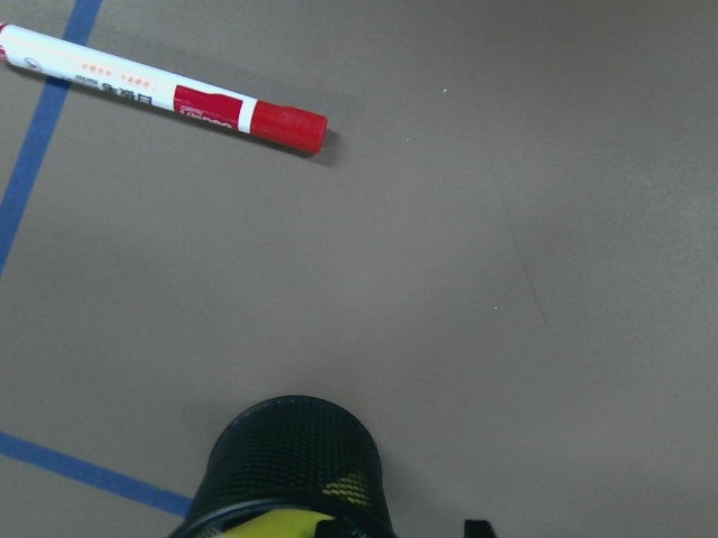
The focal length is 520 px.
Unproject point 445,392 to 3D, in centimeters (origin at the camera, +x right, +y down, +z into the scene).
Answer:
(4.1, 6.0, 24.8)

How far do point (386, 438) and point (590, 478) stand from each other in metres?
0.105

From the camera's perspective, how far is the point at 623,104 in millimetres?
244

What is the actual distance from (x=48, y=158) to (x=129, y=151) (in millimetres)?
35

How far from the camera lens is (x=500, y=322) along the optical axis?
0.247 meters

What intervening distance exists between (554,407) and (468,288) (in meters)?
0.073

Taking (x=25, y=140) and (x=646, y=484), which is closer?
(x=25, y=140)

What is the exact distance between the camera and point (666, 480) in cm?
26.0

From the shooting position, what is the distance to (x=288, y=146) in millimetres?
226

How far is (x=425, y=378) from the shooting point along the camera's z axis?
247 millimetres

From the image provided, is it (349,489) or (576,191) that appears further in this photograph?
(576,191)

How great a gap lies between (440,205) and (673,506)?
195 mm

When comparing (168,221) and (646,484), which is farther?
(646,484)

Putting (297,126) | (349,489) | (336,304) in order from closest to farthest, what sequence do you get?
(349,489)
(297,126)
(336,304)

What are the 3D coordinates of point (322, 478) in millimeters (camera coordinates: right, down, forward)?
(-13, 75, 184)

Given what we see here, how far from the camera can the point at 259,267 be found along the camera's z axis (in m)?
0.237

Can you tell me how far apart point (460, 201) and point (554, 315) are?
0.072 metres

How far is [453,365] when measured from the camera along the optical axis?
0.811 feet

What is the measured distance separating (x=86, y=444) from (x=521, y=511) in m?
0.210

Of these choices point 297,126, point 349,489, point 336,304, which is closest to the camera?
point 349,489

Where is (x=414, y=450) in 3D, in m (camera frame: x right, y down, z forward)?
(0.027, 0.088, 0.249)

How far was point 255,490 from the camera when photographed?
0.561ft

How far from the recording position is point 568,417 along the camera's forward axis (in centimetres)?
25.4
